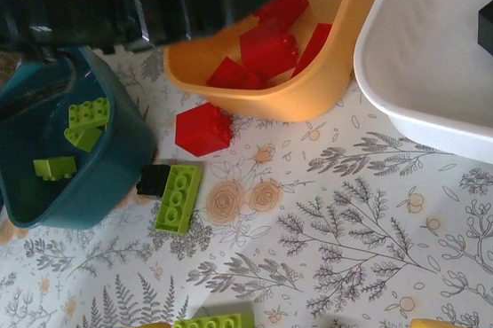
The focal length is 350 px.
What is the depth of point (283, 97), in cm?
24.1
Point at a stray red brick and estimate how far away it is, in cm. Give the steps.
Position in the image: (202, 128)
Edges: (175, 140), (231, 119)
Apparent size = √((231 − 175)² + (140 − 119)²) = 60 px
Actual size ≈ 5.4 cm
Depth = focal length × actual size / apparent size = 350 × 5.4 / 60 = 31.5 cm
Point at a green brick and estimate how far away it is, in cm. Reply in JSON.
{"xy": [178, 197], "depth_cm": 32.7}
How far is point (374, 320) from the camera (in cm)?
22.7
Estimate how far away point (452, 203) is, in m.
0.23
